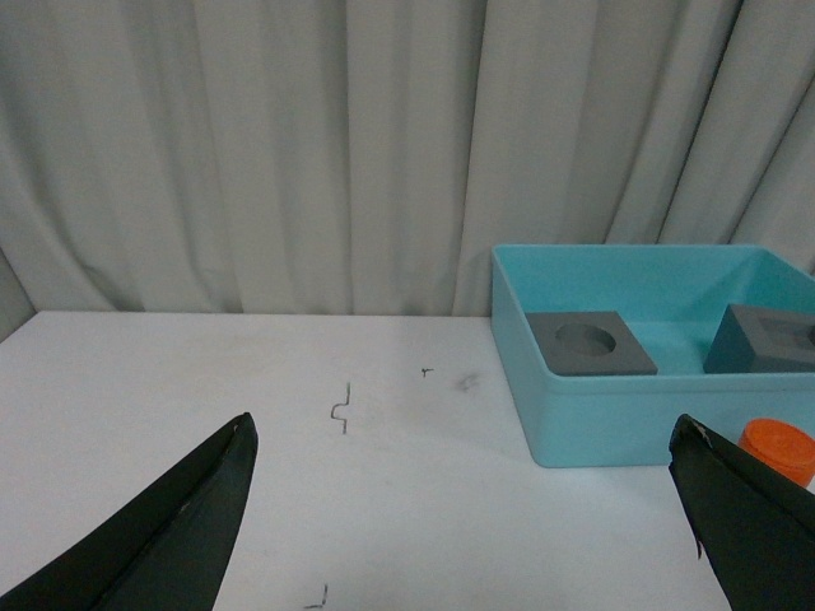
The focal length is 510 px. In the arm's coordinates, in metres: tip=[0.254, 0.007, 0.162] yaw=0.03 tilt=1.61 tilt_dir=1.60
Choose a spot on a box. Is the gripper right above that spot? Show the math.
Box: at (567, 429)
Where the gripper would land: below the image
Gap right in the image: about 0.121 m
Gap up in the image: about 0.222 m
Image right, in the arm's axes = (cos(yaw), sin(yaw)) = (cos(0.03), sin(0.03)) = (1.000, 0.030)
Image up, in the arm's axes = (-sin(yaw), cos(yaw)) = (-0.030, 1.000)
Move = gap right * image right + gap up * image up = 0.121 * (1.000, 0.030) + 0.222 * (-0.030, 1.000) = (0.114, 0.226) m
New position = tip + move = (0.254, 0.007) + (0.114, 0.226) = (0.368, 0.233) m
Distance to move = sqrt(0.114^2 + 0.226^2) = 0.253 m
Lined up (within 0.02 m)? 0.253 >= 0.02, so no
